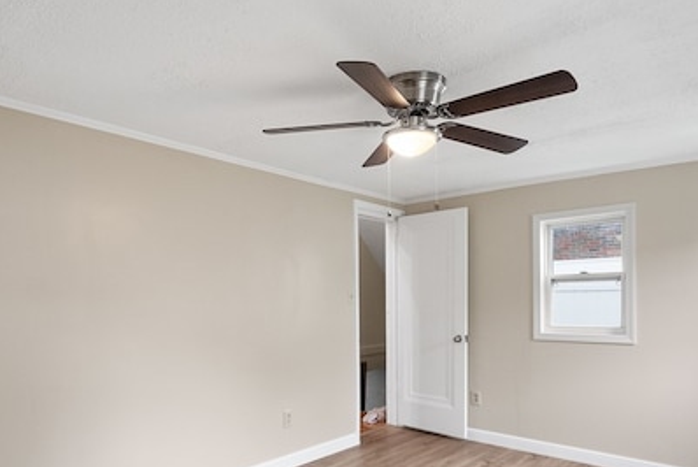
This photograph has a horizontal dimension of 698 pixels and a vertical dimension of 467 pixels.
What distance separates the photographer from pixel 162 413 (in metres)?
2.93

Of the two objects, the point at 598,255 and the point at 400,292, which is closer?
the point at 598,255

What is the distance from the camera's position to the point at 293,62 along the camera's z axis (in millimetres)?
2155

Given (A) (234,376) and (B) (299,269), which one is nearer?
(A) (234,376)

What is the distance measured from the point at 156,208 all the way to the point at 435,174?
2.21m

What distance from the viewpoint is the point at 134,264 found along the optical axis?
290 centimetres

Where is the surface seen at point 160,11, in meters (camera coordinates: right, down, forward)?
(-0.66, -0.76, 1.77)

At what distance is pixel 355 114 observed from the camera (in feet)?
9.04

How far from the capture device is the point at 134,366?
9.27 ft

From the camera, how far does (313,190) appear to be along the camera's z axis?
421 cm

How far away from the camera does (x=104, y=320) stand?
2.72 m

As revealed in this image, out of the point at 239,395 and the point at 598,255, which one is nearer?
the point at 239,395

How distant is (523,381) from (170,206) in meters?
3.23

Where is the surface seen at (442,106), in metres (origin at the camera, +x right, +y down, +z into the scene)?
(0.38, -0.52, 2.16)

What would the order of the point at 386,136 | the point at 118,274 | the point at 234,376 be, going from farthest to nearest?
the point at 234,376 > the point at 118,274 > the point at 386,136

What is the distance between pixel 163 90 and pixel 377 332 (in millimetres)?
4752

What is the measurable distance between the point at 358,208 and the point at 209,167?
1653 mm

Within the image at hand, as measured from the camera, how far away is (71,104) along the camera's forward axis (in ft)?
8.42

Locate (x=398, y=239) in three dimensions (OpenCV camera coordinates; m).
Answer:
(0.49, 0.08, 5.10)

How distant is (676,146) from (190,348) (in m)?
3.48

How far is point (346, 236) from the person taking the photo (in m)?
4.49

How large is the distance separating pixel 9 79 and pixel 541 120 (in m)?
2.71

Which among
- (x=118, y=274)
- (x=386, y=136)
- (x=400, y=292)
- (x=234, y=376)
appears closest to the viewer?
(x=386, y=136)
